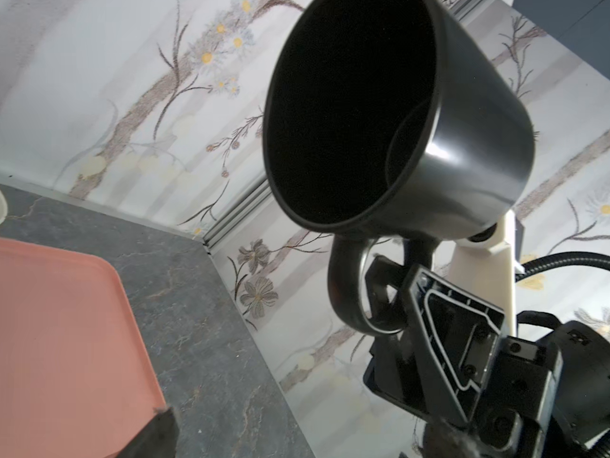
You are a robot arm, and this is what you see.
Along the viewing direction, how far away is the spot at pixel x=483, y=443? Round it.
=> Depth: 0.15 m.
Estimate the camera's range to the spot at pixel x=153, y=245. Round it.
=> Roughly 0.64 m from the viewpoint.
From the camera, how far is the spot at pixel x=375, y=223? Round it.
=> About 0.11 m.
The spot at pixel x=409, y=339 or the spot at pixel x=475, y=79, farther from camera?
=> I think the spot at pixel x=409, y=339.
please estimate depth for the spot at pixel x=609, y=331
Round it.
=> 0.61 m, roughly.
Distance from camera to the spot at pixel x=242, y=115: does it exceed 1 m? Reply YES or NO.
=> NO
